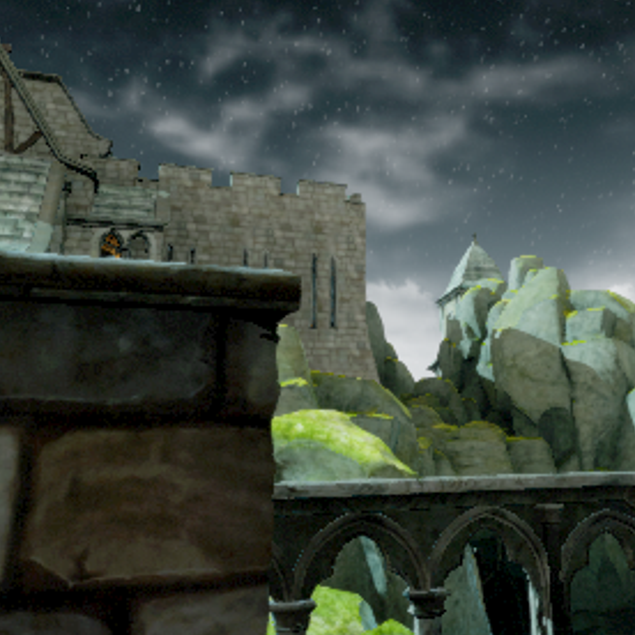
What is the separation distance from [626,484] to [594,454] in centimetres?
3122

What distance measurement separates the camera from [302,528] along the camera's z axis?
15.3ft

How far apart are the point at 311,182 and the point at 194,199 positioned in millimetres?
5607

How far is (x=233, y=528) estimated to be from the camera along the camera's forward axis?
1526mm

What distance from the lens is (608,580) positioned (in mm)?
32380

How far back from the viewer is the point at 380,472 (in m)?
14.1

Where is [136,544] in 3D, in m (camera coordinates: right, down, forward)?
(-0.32, 0.42, 1.47)

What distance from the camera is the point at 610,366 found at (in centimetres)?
3401

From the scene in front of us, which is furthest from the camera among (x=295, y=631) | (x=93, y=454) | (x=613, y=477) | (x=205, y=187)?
(x=205, y=187)

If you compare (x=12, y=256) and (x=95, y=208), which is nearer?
(x=12, y=256)

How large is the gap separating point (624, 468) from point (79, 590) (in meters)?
35.8

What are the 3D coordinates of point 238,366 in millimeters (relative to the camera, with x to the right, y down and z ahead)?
(-152, 103, 1597)

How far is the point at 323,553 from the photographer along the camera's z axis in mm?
4680

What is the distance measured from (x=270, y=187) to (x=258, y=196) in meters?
0.75

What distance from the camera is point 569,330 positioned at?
119ft

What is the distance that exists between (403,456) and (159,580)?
23.2 meters

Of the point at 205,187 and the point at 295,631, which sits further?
the point at 205,187

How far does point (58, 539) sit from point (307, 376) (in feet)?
73.9

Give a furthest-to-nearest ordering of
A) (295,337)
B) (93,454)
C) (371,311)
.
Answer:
(371,311), (295,337), (93,454)

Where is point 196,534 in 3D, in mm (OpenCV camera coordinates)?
(-219, 419, 1500)

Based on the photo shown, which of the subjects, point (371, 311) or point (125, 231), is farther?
point (371, 311)

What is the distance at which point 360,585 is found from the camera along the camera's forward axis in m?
13.1

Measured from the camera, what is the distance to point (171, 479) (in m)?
1.52
